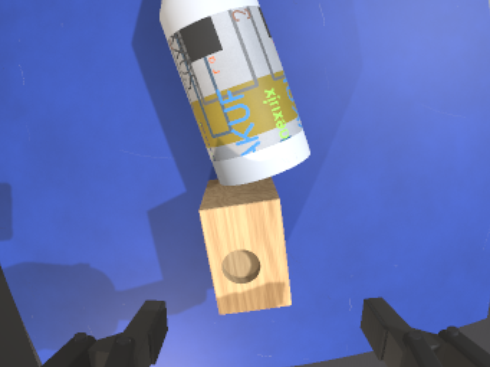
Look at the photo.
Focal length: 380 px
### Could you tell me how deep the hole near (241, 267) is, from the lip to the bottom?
0.8 centimeters.

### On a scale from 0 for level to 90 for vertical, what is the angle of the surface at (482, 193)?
0 degrees.

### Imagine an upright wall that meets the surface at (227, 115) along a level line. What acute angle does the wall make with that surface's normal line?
20 degrees.

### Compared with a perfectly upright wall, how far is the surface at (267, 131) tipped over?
75 degrees.

